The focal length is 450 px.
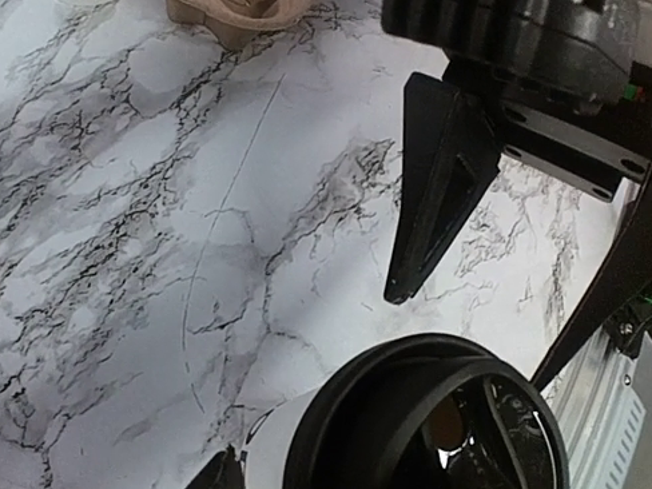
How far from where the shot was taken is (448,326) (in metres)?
0.26

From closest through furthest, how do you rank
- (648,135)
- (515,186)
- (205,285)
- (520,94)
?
1. (648,135)
2. (520,94)
3. (205,285)
4. (515,186)

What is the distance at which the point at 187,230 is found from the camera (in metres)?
0.22

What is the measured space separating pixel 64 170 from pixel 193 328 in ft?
0.34

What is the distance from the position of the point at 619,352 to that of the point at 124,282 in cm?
38.9

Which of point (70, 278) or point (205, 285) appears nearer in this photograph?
point (70, 278)

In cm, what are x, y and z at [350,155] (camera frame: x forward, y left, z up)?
(28.1, -1.5, 5.6)

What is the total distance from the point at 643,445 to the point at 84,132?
0.49 meters

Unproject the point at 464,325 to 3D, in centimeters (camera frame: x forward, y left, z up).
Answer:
(26.9, -8.6, -5.0)

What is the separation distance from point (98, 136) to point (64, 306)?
3.62 inches

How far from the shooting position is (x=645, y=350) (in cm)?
35.9

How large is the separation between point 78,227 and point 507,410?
196mm

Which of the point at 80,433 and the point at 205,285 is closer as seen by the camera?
the point at 80,433

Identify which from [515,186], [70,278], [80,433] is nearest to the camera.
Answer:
[80,433]

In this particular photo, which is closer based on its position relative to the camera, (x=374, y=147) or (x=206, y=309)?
(x=206, y=309)

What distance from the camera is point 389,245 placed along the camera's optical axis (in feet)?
0.88

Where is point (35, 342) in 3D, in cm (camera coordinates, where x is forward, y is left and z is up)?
(16.9, 12.9, -4.4)

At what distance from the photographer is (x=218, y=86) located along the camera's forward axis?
25.9cm

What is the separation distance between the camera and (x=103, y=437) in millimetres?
168

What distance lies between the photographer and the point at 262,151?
0.835 feet

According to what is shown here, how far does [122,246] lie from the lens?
20.2cm

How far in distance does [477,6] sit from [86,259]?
0.650 ft

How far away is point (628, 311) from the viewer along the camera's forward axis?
0.35 metres
